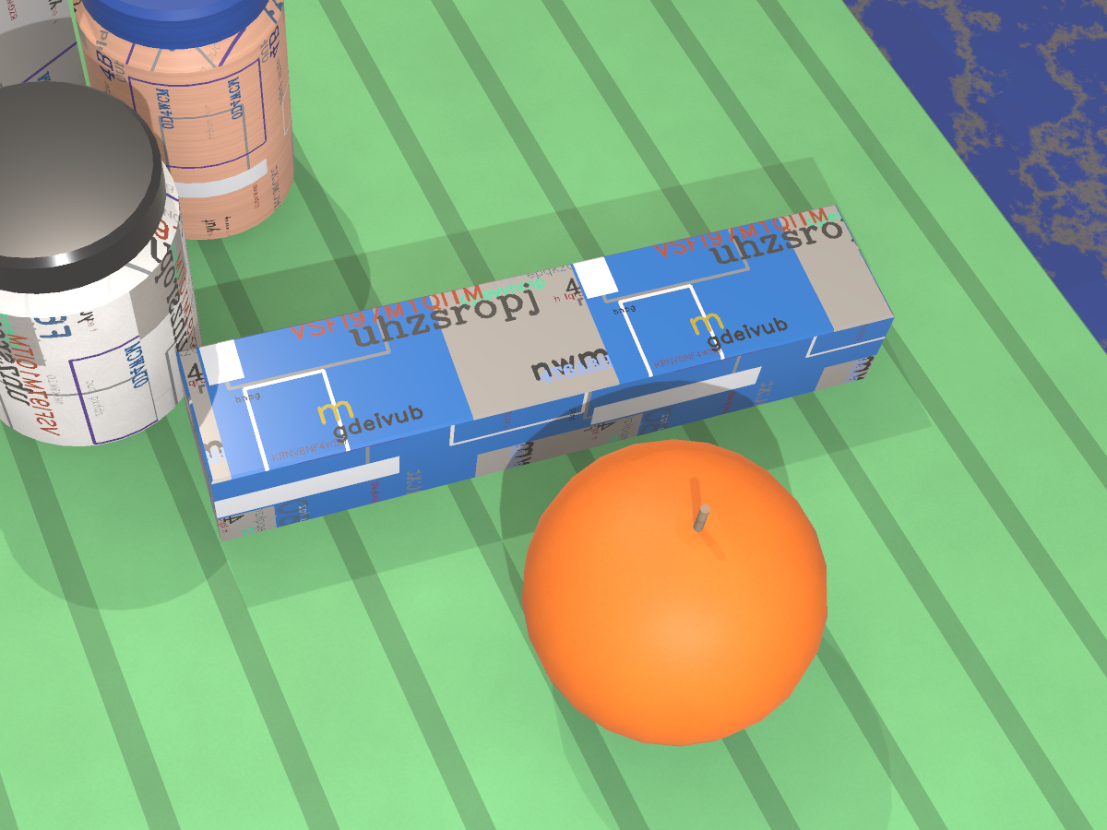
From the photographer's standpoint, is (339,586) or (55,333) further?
(339,586)

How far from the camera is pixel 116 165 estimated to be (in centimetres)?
42.7

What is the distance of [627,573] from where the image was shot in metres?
0.404

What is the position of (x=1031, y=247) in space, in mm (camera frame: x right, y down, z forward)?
(454, -159, 1535)

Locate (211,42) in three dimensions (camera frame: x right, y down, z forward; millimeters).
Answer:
(-96, -105, 455)

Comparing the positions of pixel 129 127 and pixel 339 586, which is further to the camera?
pixel 339 586

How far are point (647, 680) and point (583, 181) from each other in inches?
8.42

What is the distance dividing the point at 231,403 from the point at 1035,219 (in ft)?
4.069

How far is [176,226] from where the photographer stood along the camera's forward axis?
0.443 meters

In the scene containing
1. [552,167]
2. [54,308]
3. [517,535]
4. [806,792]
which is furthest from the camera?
[552,167]

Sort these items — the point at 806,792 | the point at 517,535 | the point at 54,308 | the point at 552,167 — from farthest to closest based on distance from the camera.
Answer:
the point at 552,167
the point at 517,535
the point at 806,792
the point at 54,308

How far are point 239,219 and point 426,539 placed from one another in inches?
4.89

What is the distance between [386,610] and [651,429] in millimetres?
102

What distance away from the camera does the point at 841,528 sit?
1.637ft

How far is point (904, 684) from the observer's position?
18.66 inches

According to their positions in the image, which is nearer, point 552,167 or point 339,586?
point 339,586

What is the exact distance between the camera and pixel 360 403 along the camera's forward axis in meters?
0.462

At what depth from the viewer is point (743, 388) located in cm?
50.5

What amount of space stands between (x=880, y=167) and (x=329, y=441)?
236 mm

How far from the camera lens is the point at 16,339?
1.422ft

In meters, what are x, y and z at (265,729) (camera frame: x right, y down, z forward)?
(-0.080, 0.087, 0.449)

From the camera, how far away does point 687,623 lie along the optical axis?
1.314 ft

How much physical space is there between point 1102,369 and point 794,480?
118 mm
